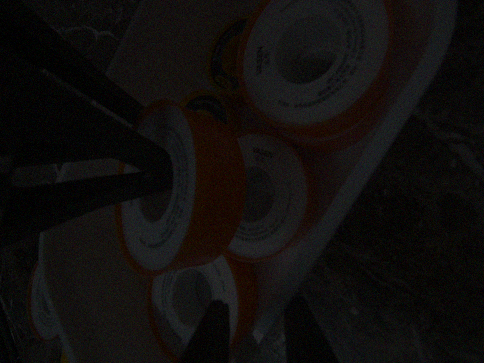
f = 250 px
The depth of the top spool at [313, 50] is 12.6 centimeters.
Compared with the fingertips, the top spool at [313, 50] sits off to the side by 2.8 centimeters to the right.
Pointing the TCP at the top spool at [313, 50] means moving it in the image up.
